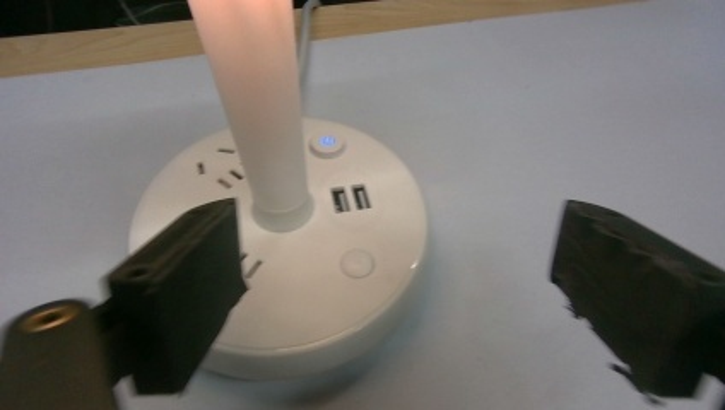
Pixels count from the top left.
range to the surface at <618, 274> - 7.3 centimetres.
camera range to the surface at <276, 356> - 11.5 centimetres.
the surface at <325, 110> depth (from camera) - 23.5 centimetres.
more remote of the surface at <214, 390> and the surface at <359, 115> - The surface at <359, 115>.
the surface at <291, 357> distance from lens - 11.7 centimetres.
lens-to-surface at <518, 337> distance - 15.1 centimetres.
